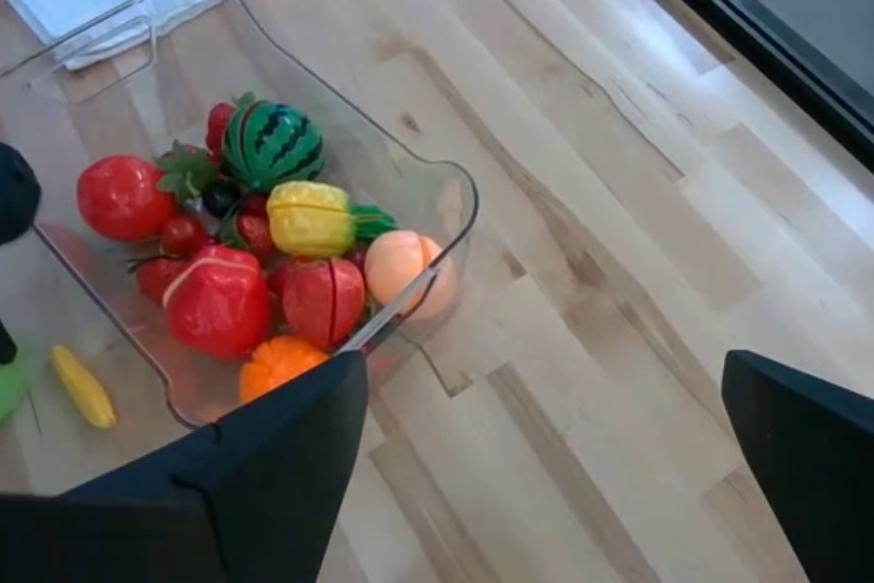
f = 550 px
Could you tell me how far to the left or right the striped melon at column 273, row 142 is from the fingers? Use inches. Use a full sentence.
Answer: The arm's lateral step to align the jaws with the striped melon at column 273, row 142 is 6.1 inches to the left.
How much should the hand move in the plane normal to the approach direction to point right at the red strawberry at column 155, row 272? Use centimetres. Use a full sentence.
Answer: To center the red strawberry at column 155, row 272 on the tool axis, the gripper moves 22.5 centimetres to the left and 5.3 centimetres down.
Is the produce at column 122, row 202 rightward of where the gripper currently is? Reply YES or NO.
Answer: NO.
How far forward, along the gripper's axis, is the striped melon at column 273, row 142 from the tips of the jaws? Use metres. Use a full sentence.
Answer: Measured along the approach axis, the fingertips are short of the striped melon at column 273, row 142 by 0.244 metres.
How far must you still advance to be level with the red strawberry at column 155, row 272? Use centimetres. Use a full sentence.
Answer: Depth-wise, along the approach, the red strawberry at column 155, row 272 lies in front of the fingers by 21.0 centimetres.
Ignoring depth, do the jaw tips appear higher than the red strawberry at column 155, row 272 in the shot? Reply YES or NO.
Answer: NO.
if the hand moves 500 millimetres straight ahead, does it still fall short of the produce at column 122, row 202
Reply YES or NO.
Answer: NO.
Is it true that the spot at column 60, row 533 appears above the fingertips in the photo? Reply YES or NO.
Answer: NO.
